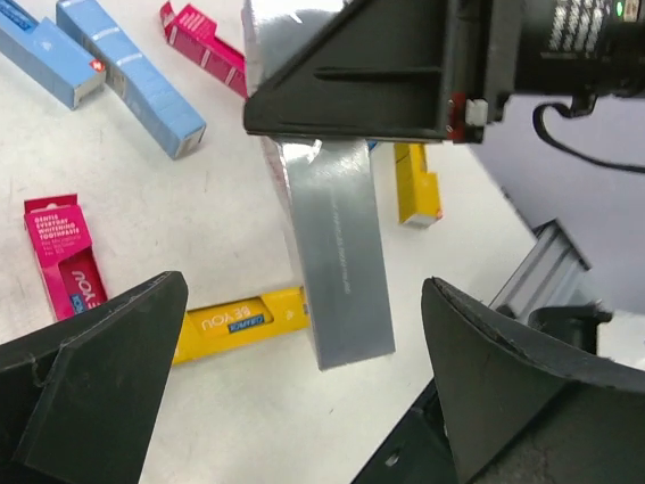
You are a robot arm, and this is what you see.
- Need to know the nearer one: the spot at pixel (105, 412) or the carton near (338, 242). Reply in plain English.
- Between the spot at pixel (105, 412) and the carton near (338, 242), the lens is nearest to the spot at pixel (105, 412).
- Need to know the nearer one: the spot at pixel (511, 272) or the spot at pixel (124, 424). Reply in plain English.
- Between the spot at pixel (511, 272) and the spot at pixel (124, 424), the lens is nearest to the spot at pixel (124, 424).
- How far off is the carton near (338, 242) from the spot at pixel (105, 412)? No need to be exact. Reply in plain English.
- The spot at pixel (105, 412) and the carton near (338, 242) are 12 cm apart.
